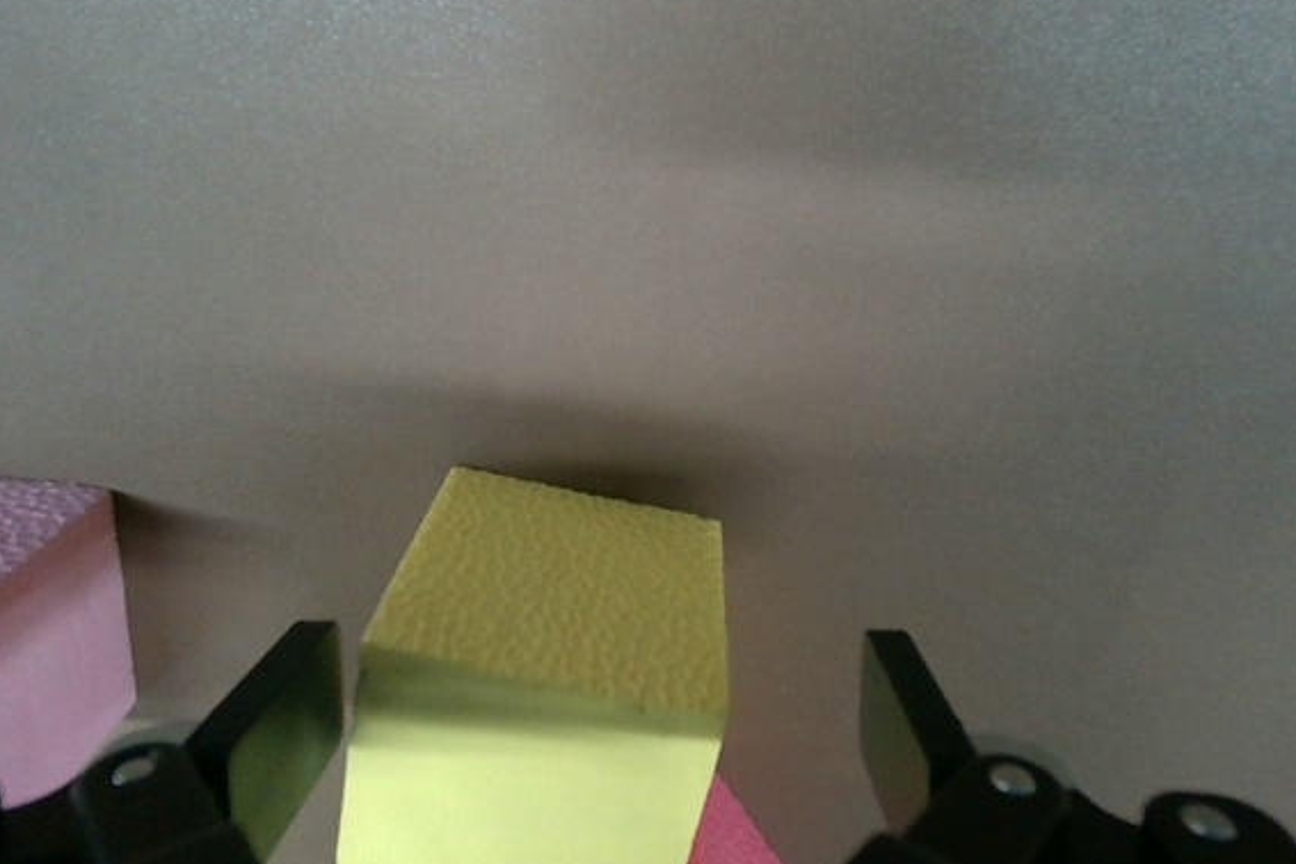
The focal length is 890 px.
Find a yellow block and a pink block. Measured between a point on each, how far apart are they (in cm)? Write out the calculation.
Yellow block: pixel (542, 696), depth: about 13.8 cm
Pink block: pixel (24, 622), depth: about 17.7 cm
Offset in the image plane: about 11.0 cm
Depth offset = 17.7 - 13.8 = 3.9 cm
Total distance = sqrt(offset in the image plane^2 + depth offset^2) = sqrt(11.0^2 + 3.9^2) = 11.7 cm
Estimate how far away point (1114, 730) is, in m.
0.210
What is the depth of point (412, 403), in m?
0.188
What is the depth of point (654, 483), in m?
0.192
